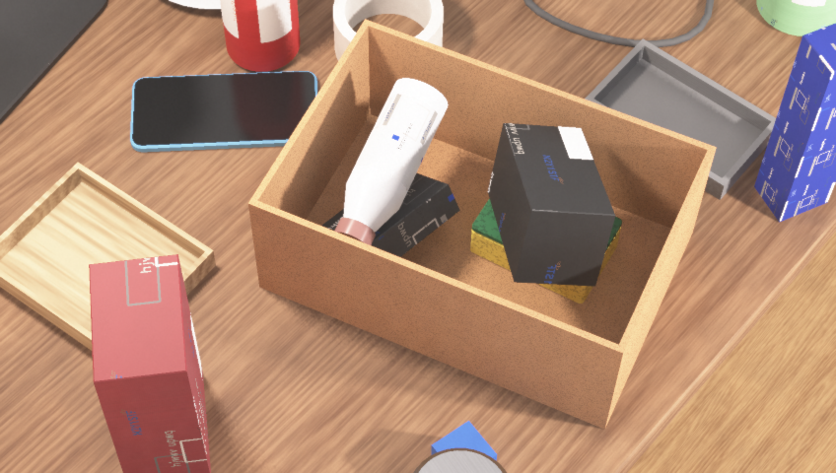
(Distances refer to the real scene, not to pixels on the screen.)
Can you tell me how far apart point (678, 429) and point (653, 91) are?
0.84 metres

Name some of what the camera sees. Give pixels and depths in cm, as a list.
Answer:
- box (550, 205): 118.2 cm
- bottle (390, 158): 125.4 cm

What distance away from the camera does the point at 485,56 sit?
4.759 feet

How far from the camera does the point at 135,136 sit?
1.39 meters

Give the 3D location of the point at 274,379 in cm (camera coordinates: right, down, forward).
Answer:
(-11.2, 11.2, 127.0)

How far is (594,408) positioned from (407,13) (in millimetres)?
434

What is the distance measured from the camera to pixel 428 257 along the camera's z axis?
1.33 metres

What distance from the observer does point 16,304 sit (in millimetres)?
1304

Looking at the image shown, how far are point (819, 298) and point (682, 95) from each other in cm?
93.5

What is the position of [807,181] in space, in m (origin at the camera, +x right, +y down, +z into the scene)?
(0.316, -0.044, 1.318)

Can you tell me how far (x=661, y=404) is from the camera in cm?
126.2

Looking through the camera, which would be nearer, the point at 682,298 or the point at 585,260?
the point at 585,260

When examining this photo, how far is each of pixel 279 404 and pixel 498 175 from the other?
0.808 ft

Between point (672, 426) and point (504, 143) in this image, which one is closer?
point (504, 143)

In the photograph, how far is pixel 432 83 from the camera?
1335 millimetres

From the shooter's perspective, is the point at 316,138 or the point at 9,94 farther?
the point at 9,94

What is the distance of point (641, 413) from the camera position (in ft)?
4.13

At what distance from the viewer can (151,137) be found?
1387mm
